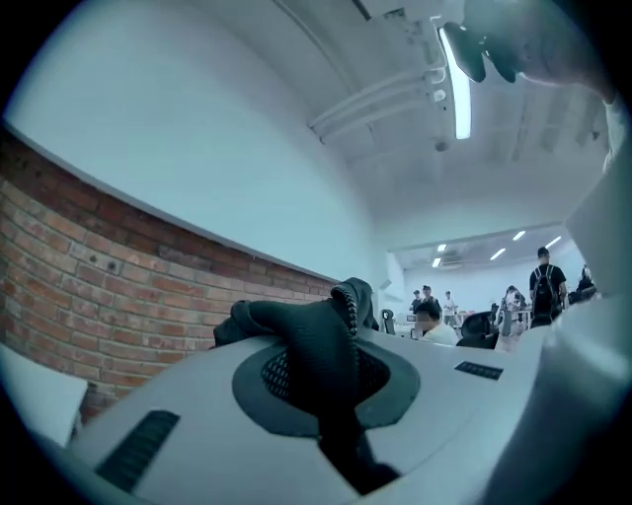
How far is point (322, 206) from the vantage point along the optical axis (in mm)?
1220

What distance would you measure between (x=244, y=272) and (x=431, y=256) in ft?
19.407

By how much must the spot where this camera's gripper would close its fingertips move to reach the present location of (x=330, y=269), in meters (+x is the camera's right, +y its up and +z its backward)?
(0.103, -0.093, -1.104)

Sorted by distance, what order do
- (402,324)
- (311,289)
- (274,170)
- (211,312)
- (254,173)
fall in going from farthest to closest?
(402,324)
(311,289)
(274,170)
(254,173)
(211,312)

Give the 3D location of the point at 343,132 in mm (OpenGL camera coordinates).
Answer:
(257, 1169, -1218)

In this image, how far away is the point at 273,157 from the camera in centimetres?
80.7

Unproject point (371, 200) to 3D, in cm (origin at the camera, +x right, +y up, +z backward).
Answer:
(101.7, 95.3, -259.4)

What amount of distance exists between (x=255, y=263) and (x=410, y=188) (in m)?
2.776

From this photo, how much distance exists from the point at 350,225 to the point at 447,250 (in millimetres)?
4599

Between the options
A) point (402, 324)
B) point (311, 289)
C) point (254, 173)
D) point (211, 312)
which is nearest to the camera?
point (211, 312)

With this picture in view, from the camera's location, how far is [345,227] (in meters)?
1.543

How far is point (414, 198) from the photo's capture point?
2.227m

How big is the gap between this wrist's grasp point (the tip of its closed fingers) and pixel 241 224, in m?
0.656

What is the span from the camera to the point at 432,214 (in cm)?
201.4

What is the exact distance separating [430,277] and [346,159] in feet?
18.065

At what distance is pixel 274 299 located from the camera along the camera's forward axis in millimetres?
849

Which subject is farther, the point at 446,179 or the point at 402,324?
the point at 402,324

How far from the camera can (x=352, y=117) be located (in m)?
1.105

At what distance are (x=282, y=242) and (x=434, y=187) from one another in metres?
2.749

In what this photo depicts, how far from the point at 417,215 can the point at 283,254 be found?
2332 mm

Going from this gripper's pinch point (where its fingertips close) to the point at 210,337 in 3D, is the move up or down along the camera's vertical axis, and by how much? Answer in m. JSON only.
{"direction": "down", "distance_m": 0.329}

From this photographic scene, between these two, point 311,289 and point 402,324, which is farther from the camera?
point 402,324

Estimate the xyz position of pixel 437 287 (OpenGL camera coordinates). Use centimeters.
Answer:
(456.5, -134.6, -465.2)

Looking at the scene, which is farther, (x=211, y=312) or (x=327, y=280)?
(x=327, y=280)

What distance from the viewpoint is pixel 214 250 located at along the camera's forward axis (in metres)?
0.610

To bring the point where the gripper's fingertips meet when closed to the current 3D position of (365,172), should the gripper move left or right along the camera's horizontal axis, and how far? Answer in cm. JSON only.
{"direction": "right", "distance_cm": 71.3}

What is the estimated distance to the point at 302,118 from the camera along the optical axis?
1.095 meters
